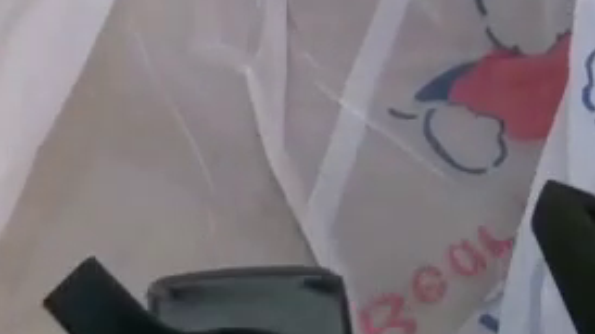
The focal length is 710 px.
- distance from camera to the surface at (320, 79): 232 mm.
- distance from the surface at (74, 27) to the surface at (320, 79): 78 mm.
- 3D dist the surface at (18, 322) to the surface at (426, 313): 115 mm.
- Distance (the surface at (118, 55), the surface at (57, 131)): 32 mm.
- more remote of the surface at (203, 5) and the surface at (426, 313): The surface at (203, 5).
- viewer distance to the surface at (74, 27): 219 mm.
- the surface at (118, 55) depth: 224 mm.
